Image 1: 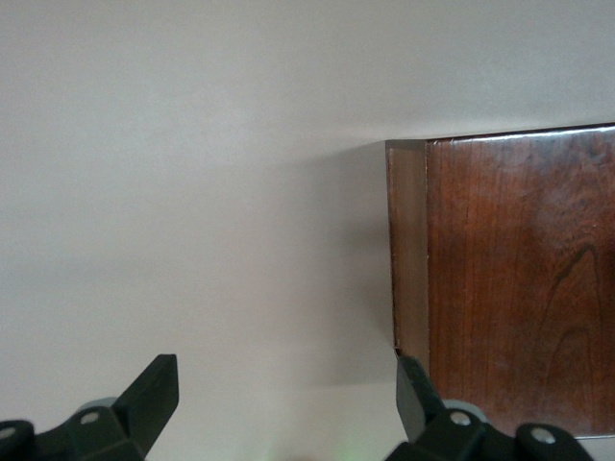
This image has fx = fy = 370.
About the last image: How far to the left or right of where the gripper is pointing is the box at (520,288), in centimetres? Something like 22 centimeters to the right.
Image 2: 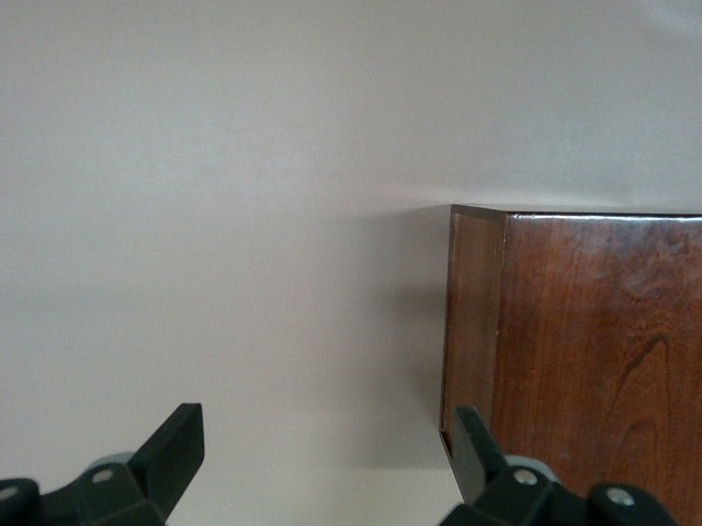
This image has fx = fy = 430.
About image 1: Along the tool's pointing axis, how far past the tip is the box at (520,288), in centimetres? About 21 centimeters, forward only.
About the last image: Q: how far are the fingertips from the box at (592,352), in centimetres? It's 34 centimeters.
